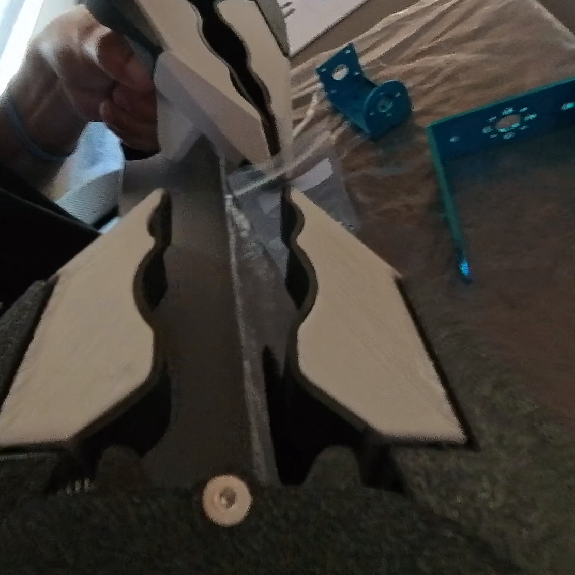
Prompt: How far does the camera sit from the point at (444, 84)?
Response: 20.3 cm

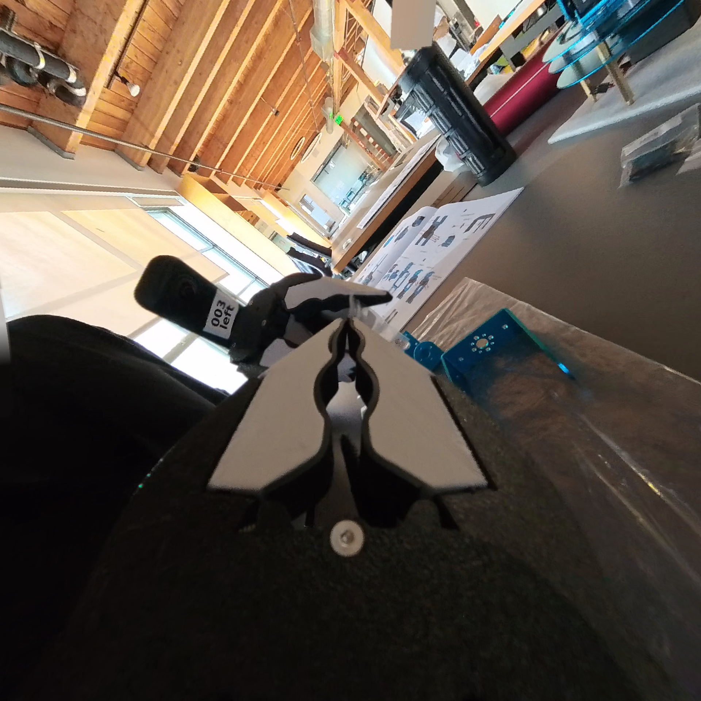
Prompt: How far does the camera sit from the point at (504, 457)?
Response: 7.0 cm

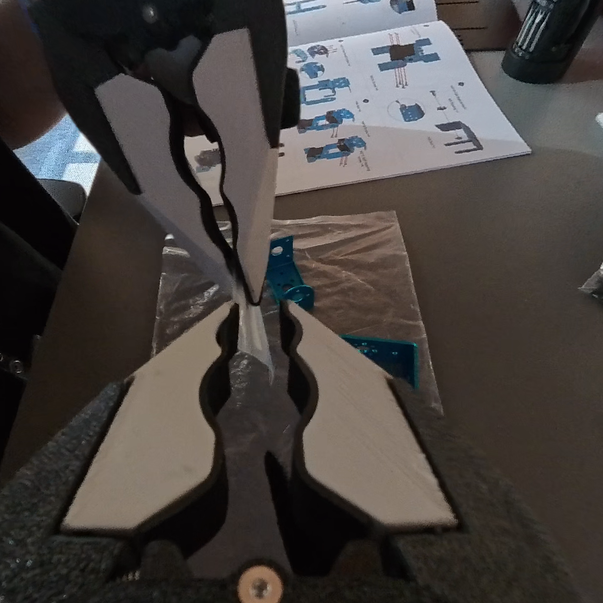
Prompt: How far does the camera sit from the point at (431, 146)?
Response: 35.1 cm

